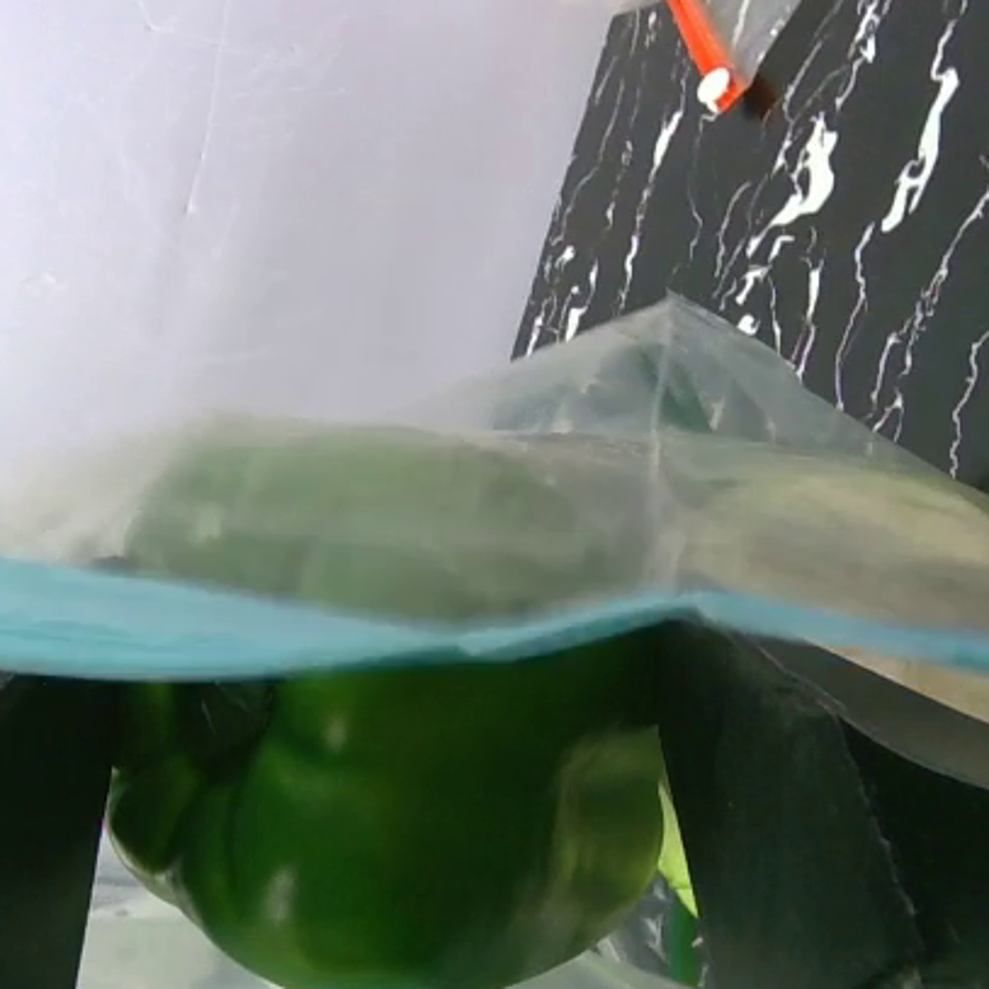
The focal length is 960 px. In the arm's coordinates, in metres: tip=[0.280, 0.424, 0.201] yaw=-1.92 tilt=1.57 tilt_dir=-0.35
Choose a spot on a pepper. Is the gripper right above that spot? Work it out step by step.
Pepper: pixel (409, 839)
Spot straight below the gripper: right of the image
Gap right in the image ≈ 0.022 m (measured parallel to the ground, though from here the point appears left of the landing spot)
Gap up in the image ≈ -0.047 m
Image right, in the arm's axes = (cos(yaw), sin(yaw)) = (cos(-1.92), sin(-1.92)) = (-0.342, -0.940)
Image up, in the arm's axes = (-sin(yaw), cos(yaw)) = (0.940, -0.342)
Move = gap right * image right + gap up * image up = 0.022 * (-0.342, -0.940) + (-0.047) * (0.940, -0.342) = (-0.052, -0.005) m
Goal = tip + move = (0.280, 0.424) + (-0.052, -0.005) = (0.228, 0.419) m
Distance to move = sqrt((-0.052)^2 + (-0.005)^2) = 0.052 m
Lined up (within 0.02 m)? 0.052 >= 0.02, so no
